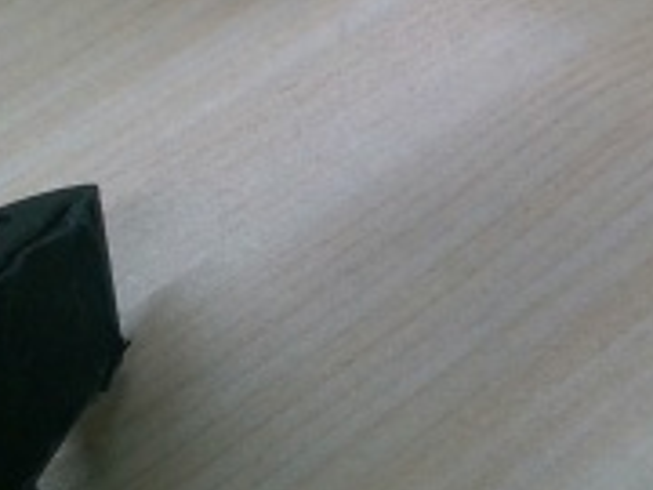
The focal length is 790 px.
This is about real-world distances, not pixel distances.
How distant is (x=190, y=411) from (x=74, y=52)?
0.187 ft

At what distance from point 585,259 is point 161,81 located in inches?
2.59

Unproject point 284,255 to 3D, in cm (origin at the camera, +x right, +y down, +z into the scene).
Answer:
(-0.5, 0.1, 10.6)

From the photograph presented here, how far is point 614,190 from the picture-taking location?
10.5 centimetres

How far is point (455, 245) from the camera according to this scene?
105mm

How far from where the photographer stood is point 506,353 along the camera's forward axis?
9.9cm

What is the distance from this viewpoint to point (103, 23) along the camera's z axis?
0.401ft

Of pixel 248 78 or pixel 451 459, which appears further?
pixel 248 78

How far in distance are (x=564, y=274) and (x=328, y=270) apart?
31 mm

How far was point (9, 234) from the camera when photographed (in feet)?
0.256

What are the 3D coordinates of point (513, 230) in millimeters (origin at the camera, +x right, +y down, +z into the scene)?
(25, -2, 105)

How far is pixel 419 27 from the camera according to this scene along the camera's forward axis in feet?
0.386

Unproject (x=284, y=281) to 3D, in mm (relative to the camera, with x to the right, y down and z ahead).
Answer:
(-5, 5, 105)

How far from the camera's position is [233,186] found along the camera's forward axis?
0.363ft

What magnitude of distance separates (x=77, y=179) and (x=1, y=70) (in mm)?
23

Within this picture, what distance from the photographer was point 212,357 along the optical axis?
0.102 metres

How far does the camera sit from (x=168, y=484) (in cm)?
9.7

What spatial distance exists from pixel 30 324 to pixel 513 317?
56 mm

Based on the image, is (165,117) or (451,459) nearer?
(451,459)
